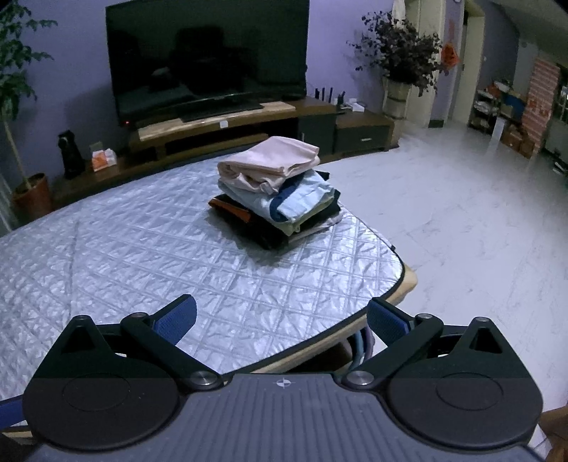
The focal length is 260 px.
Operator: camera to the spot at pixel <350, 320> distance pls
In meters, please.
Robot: 0.398 m
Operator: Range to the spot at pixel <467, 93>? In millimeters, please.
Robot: 2780 mm
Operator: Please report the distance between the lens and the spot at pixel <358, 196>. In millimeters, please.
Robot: 1386 mm
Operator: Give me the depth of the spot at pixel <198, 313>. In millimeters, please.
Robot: 400 mm
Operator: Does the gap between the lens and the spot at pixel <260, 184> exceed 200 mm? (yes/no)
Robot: yes
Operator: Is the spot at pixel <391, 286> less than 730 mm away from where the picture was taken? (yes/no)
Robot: yes
